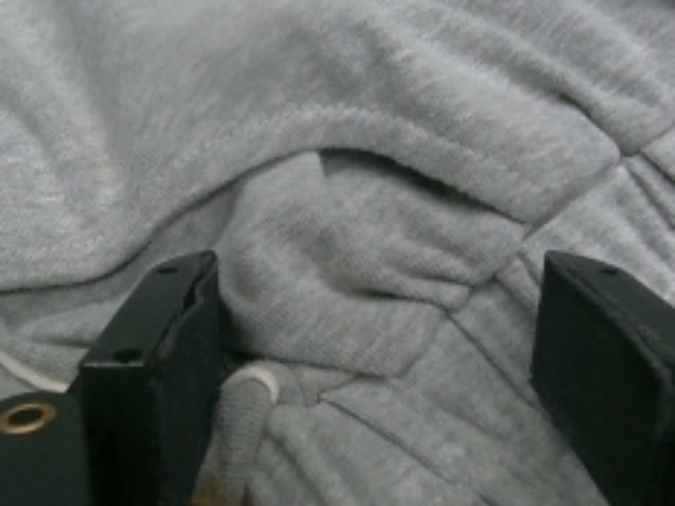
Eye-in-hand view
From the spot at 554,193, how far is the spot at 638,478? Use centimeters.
5.4

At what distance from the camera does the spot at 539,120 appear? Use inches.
4.7

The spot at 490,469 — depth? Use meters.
0.093

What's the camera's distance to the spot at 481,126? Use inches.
4.5

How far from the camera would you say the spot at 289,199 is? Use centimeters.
10.6

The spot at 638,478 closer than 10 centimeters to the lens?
Yes.

